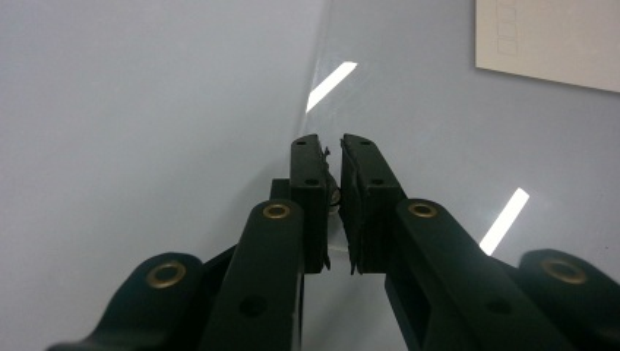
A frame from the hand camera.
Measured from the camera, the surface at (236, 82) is 132 millimetres away.
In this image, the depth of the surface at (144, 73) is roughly 133 millimetres.
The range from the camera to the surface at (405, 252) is 71 millimetres.
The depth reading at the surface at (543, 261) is 63 millimetres.
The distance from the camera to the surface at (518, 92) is 136 millimetres.
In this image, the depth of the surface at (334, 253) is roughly 97 millimetres.
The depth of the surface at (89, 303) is 101 millimetres.
